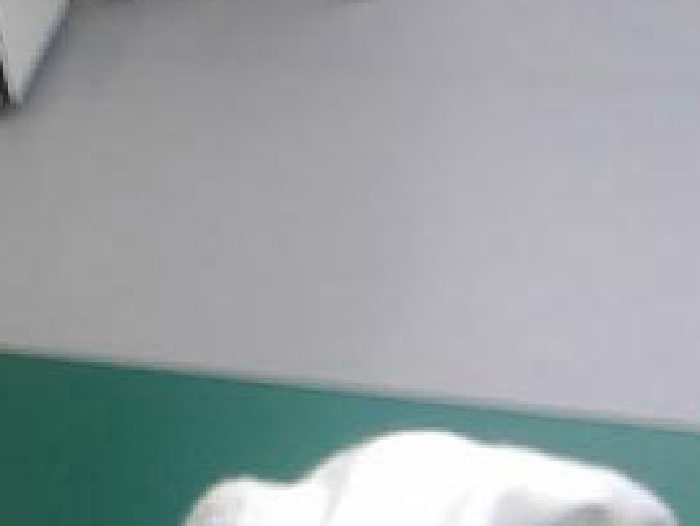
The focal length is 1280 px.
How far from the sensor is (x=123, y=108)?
2.12 m

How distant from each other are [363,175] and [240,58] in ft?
1.34

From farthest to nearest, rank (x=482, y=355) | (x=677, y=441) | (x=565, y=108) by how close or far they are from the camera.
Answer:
1. (x=565, y=108)
2. (x=482, y=355)
3. (x=677, y=441)

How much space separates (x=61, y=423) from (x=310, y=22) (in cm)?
161.4

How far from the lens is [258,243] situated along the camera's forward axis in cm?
183.3

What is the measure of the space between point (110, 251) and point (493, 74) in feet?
2.35

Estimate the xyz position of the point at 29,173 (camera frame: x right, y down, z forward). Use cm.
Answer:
(-49.7, -13.9, 199.0)

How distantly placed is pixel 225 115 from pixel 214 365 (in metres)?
0.57

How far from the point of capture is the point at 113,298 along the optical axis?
1.76m

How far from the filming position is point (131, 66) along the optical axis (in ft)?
7.25

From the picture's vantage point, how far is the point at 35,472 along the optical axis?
74.2 cm

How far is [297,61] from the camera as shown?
219.9cm

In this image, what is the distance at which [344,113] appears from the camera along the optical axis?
207.6 centimetres

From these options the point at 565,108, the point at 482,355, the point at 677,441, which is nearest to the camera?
the point at 677,441

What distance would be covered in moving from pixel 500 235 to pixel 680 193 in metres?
0.27

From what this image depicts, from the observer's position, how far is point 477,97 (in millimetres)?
2088

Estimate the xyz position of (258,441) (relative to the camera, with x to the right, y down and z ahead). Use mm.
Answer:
(-54, 106, 757)

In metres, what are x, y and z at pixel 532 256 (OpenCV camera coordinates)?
(0.252, -0.009, 1.784)

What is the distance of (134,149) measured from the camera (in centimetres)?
202.5

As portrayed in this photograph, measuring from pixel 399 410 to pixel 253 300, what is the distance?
982 mm

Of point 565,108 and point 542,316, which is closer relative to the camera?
point 542,316

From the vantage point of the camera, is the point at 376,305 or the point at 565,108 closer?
the point at 376,305
